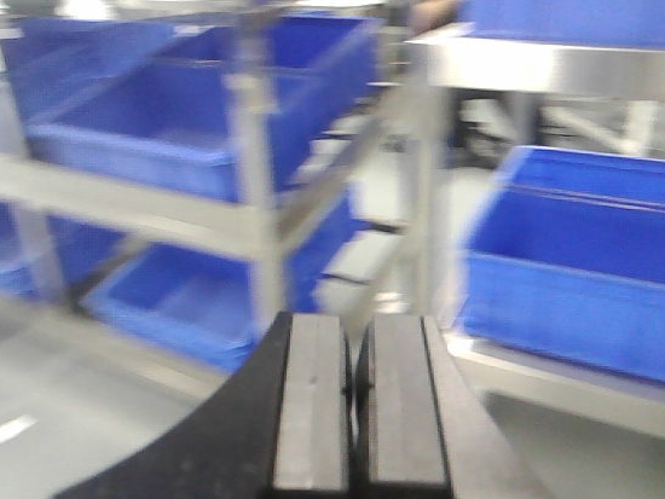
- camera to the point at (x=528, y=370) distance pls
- roughly 96.1 centimeters
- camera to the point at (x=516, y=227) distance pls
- roughly 123.2 centimeters
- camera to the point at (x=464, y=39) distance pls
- roughly 78.0 centimeters
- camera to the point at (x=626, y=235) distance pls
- roughly 110.6 centimeters
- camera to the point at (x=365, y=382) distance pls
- roughly 9.7 centimeters
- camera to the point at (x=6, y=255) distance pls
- roughly 163.7 centimeters
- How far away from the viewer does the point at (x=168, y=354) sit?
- roughly 140.3 centimeters
